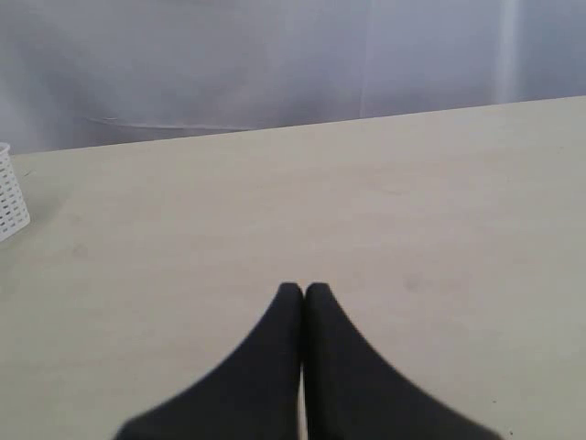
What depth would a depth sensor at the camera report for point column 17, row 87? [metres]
0.79 meters
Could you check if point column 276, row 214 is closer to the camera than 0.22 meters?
no
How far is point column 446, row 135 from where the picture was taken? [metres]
0.58 meters
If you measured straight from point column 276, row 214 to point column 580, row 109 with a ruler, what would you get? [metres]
0.43 meters
